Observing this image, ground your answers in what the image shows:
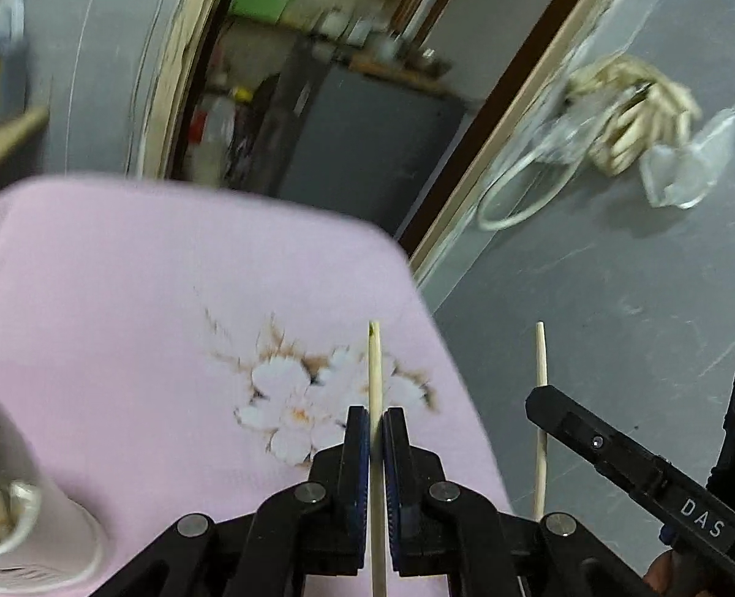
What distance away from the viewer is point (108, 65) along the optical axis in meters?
0.43

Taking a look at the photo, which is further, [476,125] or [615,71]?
[476,125]

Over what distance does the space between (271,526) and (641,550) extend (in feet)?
2.67

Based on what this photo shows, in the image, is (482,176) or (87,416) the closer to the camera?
(87,416)

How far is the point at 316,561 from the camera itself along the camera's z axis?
59mm

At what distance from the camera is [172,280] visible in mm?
314

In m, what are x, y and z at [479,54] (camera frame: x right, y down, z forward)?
(0.391, -0.881, 1.098)

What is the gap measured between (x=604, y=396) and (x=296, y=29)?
6.221 feet

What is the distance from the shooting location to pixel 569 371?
0.71 metres

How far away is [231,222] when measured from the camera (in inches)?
15.37

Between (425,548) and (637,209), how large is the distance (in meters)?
0.80

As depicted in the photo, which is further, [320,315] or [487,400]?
[487,400]

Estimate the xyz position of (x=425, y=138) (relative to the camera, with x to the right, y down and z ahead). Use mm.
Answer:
(187, -526, 1149)

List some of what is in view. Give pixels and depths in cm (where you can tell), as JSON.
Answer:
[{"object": "doorway", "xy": [331, 81], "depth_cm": 90.3}, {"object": "pink flowered cloth", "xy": [135, 295], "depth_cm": 28.4}, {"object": "pale wooden chopstick", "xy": [375, 368]}]

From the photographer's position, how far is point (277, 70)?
1.61m

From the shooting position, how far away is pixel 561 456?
0.69m

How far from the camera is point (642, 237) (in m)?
0.59

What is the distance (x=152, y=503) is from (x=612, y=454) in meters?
0.26
